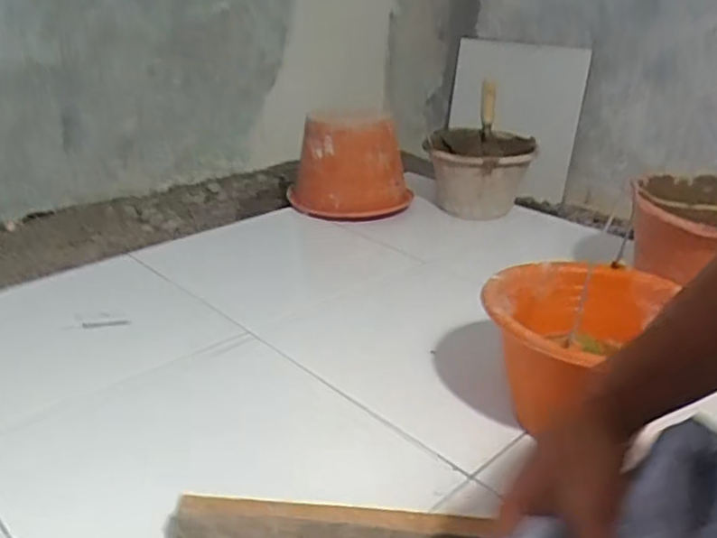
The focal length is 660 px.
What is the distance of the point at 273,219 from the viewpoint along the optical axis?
1.439 metres

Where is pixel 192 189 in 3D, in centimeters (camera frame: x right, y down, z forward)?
(-46.4, -22.4, 184.2)

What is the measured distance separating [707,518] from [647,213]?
66.4cm

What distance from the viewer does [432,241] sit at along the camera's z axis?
135.5 cm

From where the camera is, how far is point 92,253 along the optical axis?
1.453 meters

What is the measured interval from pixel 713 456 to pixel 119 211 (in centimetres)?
144.6

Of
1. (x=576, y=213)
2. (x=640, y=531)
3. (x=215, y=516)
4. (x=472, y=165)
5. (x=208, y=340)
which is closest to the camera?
(x=640, y=531)

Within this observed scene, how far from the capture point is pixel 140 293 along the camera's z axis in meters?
1.111

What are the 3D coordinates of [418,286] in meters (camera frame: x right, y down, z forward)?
(0.116, 0.034, 1.268)

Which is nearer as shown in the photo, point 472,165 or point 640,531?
point 640,531

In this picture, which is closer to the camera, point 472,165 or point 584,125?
point 472,165

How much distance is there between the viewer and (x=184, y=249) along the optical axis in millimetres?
1282

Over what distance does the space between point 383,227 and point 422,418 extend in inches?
15.68

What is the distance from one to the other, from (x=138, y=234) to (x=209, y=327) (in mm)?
643

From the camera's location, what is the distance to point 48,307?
40.63 inches

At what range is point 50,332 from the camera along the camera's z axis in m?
0.999

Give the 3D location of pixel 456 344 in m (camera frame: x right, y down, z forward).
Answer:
(0.145, 0.111, 0.971)

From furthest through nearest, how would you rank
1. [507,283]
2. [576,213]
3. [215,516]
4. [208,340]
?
[576,213] → [208,340] → [507,283] → [215,516]

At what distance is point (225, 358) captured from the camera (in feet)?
3.255

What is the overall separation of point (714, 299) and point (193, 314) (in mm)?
808

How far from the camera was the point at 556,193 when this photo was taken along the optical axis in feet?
5.765

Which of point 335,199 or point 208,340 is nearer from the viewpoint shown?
point 208,340

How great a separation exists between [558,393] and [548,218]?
897 millimetres
